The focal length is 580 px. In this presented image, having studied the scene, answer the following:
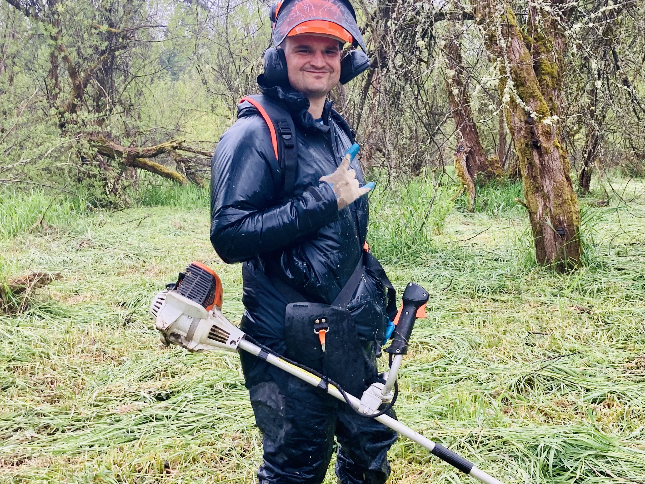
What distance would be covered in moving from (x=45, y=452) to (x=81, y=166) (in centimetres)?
878

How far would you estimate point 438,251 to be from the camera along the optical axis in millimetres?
6757

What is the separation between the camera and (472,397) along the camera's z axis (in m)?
3.26

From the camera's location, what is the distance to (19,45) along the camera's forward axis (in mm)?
11926

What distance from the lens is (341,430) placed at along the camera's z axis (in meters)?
2.06

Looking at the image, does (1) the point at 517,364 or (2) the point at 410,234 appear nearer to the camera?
(1) the point at 517,364

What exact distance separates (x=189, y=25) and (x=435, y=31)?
5837 millimetres

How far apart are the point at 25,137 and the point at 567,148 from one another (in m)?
8.64

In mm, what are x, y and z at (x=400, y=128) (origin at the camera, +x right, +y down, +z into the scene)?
(806, -1139, 5787)

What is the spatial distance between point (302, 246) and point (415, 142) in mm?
4326

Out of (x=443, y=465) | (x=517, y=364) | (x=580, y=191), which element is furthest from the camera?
(x=580, y=191)

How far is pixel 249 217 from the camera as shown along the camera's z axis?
1.80 meters

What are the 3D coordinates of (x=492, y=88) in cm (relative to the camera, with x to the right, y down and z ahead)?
(163, -146, 539)

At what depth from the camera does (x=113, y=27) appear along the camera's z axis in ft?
40.5

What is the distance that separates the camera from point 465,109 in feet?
22.9

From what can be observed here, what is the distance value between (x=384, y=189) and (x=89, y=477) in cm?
416

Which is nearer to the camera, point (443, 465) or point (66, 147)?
point (443, 465)

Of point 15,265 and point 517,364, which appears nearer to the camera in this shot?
point 517,364

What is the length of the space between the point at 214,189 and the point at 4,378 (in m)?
2.98

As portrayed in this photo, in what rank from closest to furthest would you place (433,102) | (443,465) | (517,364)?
(443,465) → (517,364) → (433,102)

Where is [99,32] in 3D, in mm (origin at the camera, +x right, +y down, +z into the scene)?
(-4301, -4107, 12252)

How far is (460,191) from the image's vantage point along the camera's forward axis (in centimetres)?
924

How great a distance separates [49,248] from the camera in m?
7.95
